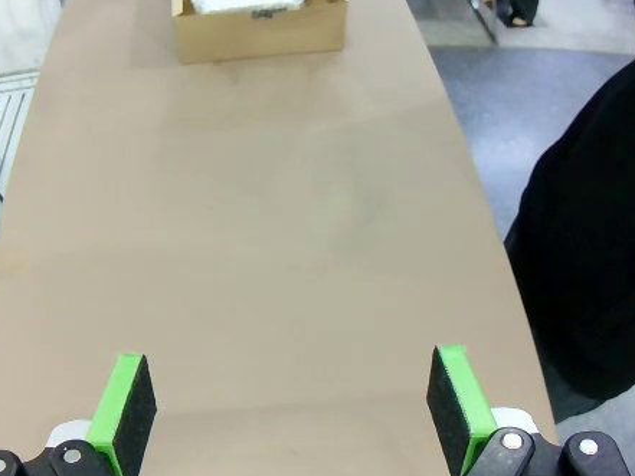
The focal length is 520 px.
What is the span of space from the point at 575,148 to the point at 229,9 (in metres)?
0.491

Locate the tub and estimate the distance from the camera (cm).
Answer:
[291,413], 47.4 cm

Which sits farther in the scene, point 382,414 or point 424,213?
point 424,213

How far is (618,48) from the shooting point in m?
2.337

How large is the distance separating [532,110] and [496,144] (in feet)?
0.974

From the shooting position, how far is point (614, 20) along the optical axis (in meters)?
2.471

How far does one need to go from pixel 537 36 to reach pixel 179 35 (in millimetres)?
2172

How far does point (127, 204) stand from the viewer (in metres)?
0.587

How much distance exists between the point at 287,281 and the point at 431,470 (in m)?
0.241

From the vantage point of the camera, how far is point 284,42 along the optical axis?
0.715m

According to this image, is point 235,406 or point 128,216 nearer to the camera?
point 235,406

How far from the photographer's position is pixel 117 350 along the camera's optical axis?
495 millimetres

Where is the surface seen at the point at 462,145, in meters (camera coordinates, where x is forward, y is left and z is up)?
(0.658, -0.189, 0.118)

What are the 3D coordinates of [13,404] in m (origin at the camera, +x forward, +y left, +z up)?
(0.454, 0.306, -0.175)

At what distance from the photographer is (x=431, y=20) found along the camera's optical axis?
2.277m

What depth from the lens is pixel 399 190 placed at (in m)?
0.614

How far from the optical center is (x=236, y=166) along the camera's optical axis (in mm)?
622

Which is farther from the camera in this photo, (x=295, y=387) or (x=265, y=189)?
(x=265, y=189)
